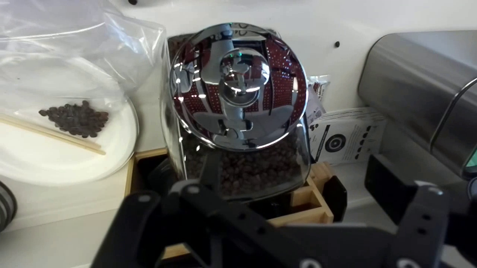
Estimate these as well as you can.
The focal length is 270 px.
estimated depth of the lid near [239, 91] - 22.9 centimeters.
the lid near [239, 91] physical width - 12.2 centimeters.
